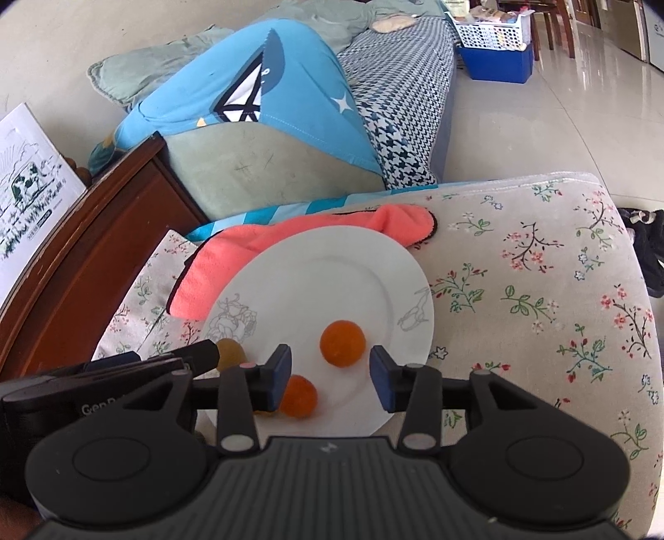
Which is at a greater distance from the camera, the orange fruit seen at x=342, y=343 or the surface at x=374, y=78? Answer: surface at x=374, y=78
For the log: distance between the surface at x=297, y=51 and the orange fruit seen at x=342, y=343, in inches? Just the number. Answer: 11
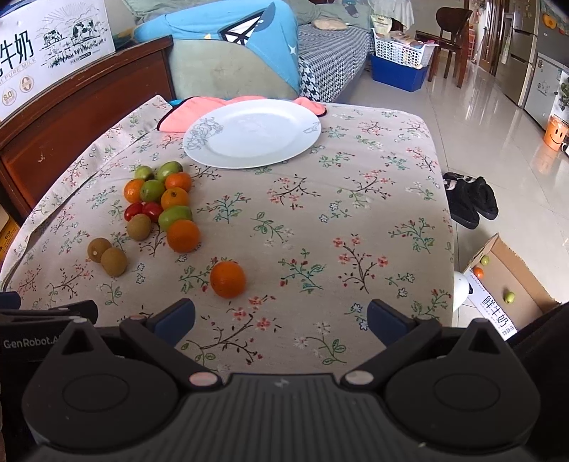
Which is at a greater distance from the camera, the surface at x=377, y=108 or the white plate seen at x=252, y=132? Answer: surface at x=377, y=108
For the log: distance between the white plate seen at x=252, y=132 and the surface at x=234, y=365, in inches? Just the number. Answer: 13
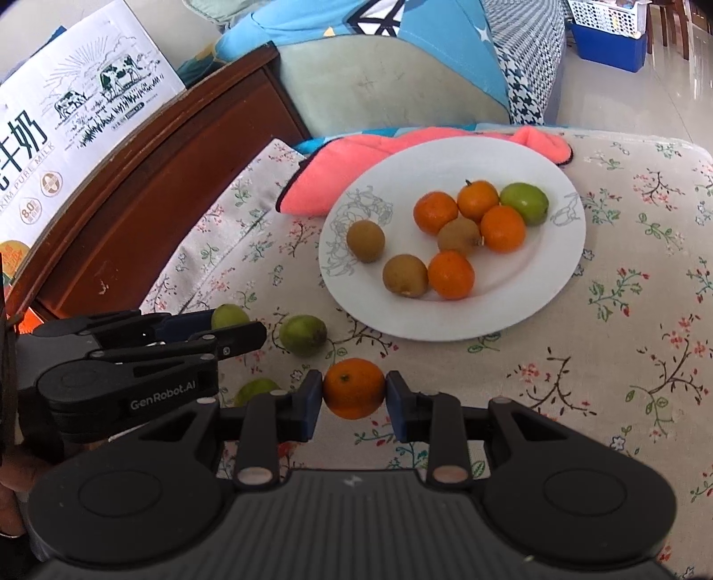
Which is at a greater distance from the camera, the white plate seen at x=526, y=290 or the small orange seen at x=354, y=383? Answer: white plate
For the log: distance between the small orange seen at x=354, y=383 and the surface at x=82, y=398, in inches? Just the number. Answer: 4
